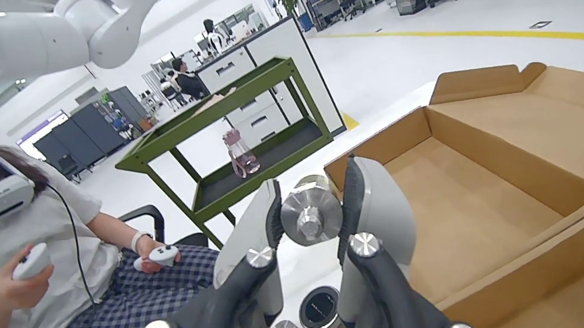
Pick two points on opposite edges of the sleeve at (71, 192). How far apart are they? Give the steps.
Physical size ~ 19.0 cm
Opposite edges: (41, 162), (96, 216)
Apparent size = sqrt((96 - 41)**2 + (216 - 162)**2) = 77 px
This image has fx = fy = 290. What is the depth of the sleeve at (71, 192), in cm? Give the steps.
Depth = focal length * physical size / apparent size = 290 * 19.0 / 77 = 71.6 cm
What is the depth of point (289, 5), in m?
5.71
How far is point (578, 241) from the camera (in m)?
0.23
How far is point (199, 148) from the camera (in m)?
3.78
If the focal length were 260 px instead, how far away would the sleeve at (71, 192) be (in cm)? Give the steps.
Depth = focal length * physical size / apparent size = 260 * 19.0 / 77 = 64.2 cm
